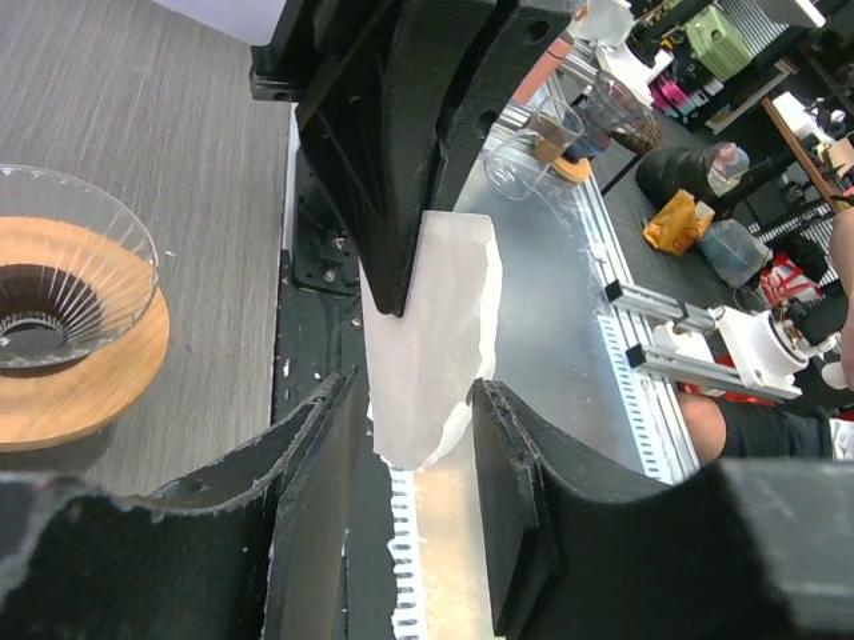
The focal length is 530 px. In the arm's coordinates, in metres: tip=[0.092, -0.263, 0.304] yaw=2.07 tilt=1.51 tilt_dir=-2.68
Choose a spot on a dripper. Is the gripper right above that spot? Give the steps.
Dripper: at (107, 267)
Spot straight below the gripper: (211, 567)
Error right in the picture ≈ -0.103 m
Error up in the picture ≈ 0.097 m
Picture right, in the arm's axes = (cos(yaw), sin(yaw)) = (cos(2.07), sin(2.07)) = (-0.479, 0.878)
Picture up, in the arm's axes = (-sin(yaw), cos(yaw)) = (-0.878, -0.479)
Move = error right * picture right + error up * picture up = -0.103 * (-0.479, 0.878) + 0.097 * (-0.878, -0.479) = (-0.036, -0.137) m
Target = tip + move = (0.092, -0.263) + (-0.036, -0.137) = (0.056, -0.400) m
Length of the move = sqrt((-0.036)^2 + (-0.137)^2) = 0.142 m
Lined up (within 0.02 m)? 0.142 >= 0.02, so no
